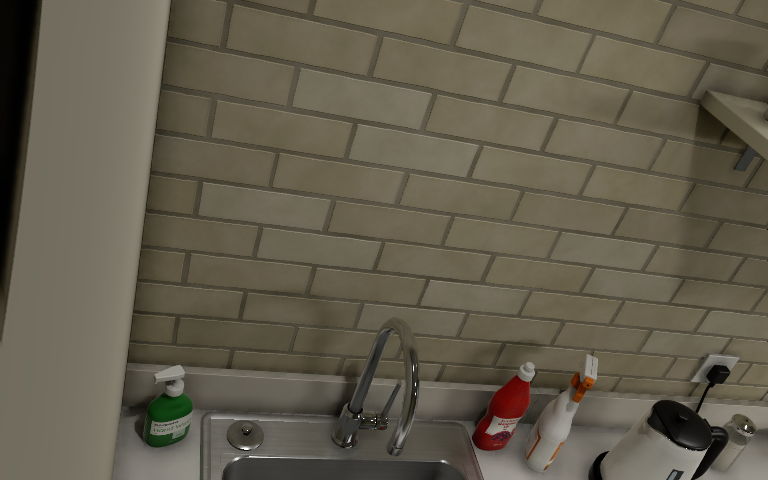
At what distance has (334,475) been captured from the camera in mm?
1373

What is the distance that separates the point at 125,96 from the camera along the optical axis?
6.3 centimetres

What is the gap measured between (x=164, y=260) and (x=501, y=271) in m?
0.583

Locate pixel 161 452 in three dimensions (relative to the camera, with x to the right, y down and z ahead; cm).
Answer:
(-38.5, 36.7, 125.5)

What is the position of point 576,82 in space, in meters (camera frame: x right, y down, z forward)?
(0.293, -0.240, 1.107)

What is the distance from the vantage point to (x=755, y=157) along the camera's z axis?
1.264 meters

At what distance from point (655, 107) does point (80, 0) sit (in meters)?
1.238

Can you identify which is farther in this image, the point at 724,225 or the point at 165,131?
the point at 724,225

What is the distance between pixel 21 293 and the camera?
0.020m

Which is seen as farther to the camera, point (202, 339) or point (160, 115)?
point (202, 339)

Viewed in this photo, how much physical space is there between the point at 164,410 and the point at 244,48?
2.035 feet

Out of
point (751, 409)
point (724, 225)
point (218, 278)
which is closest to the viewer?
point (218, 278)

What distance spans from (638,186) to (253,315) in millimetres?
703

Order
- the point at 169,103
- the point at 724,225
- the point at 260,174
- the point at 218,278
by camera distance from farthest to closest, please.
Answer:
the point at 724,225 → the point at 218,278 → the point at 260,174 → the point at 169,103

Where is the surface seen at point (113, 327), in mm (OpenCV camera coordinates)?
(-44, 14, 118)

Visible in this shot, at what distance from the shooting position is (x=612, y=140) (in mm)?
1184

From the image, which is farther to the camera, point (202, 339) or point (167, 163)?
point (202, 339)

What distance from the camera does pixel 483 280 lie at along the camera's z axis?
1.319 metres

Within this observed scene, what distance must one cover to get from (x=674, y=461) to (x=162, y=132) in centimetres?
106.4

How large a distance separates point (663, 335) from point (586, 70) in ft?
2.192

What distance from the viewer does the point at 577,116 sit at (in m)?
1.144

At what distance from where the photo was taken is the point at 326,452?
1352 mm

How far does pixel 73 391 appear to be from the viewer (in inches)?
1.74
